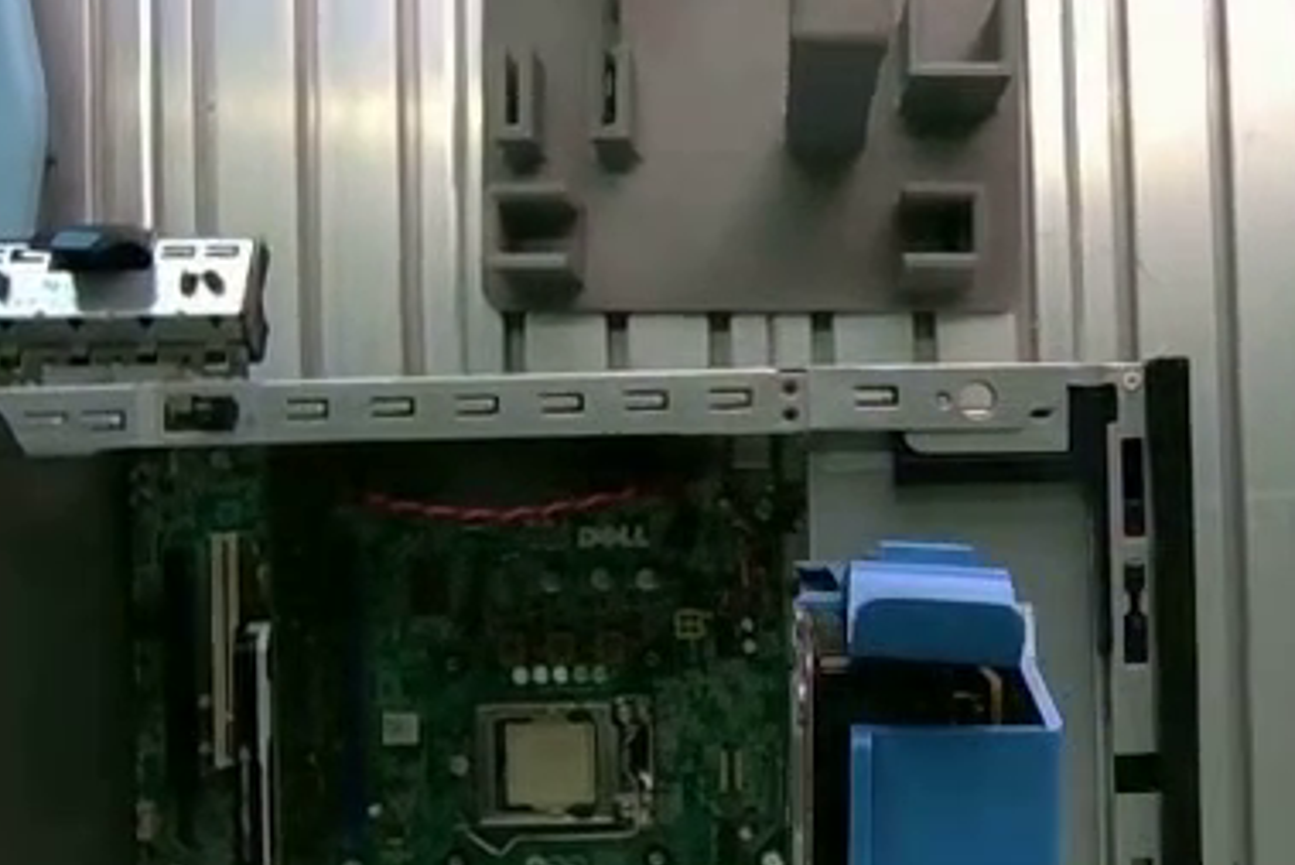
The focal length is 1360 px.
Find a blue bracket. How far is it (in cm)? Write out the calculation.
Location: (951, 801)
Edge pixels: (848, 781), (1062, 759)
Size in pixels = √((1062 - 848)² + (781 - 759)²) = 215 px
Physical size ≈ 2.0 cm
Distance from the camera = focal length × physical size / size in pixels = 1360 × 2.0 / 215 = 12.7 cm
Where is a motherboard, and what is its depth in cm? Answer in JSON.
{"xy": [466, 685], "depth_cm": 50.3}
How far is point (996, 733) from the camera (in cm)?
12.6
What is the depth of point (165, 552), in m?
0.494
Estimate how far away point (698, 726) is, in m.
0.505
